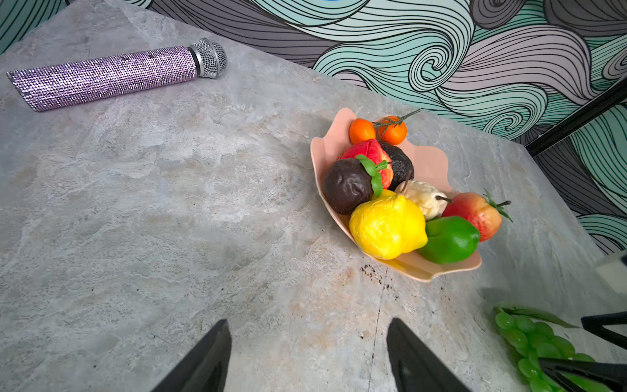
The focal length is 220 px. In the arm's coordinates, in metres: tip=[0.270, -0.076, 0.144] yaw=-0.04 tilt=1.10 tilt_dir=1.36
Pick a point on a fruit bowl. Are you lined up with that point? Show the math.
Fruit bowl: pixel (430, 166)
Where the gripper would land, going straight down: (258, 348)
Error right in the picture: about 0.243 m
Error up in the picture: about 0.238 m
Picture right, in the arm's axes = (cos(yaw), sin(yaw)) = (cos(-0.04), sin(-0.04)) = (0.999, -0.040)
Picture up, in the arm's axes = (-sin(yaw), cos(yaw)) = (0.040, 0.999)
Move = error right * picture right + error up * picture up = 0.243 * (0.999, -0.040) + 0.238 * (0.040, 0.999) = (0.252, 0.228) m
Goal = tip + move = (0.270, -0.076) + (0.252, 0.228) = (0.522, 0.152) m
Distance to move = sqrt(0.252^2 + 0.228^2) = 0.340 m
Lined up (within 0.02 m)? 0.340 >= 0.02, so no
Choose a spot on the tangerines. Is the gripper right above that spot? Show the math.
Tangerines: pixel (361, 131)
Where the gripper would land, going straight down: (258, 348)
Error right in the picture: about 0.103 m
Error up in the picture: about 0.239 m
Picture right, in the arm's axes = (cos(yaw), sin(yaw)) = (cos(-0.04), sin(-0.04)) = (0.999, -0.040)
Picture up, in the arm's axes = (-sin(yaw), cos(yaw)) = (0.040, 0.999)
Move = error right * picture right + error up * picture up = 0.103 * (0.999, -0.040) + 0.239 * (0.040, 0.999) = (0.112, 0.235) m
Goal = tip + move = (0.270, -0.076) + (0.112, 0.235) = (0.382, 0.159) m
Distance to move = sqrt(0.112^2 + 0.235^2) = 0.260 m
Lined up (within 0.02 m)? 0.260 >= 0.02, so no
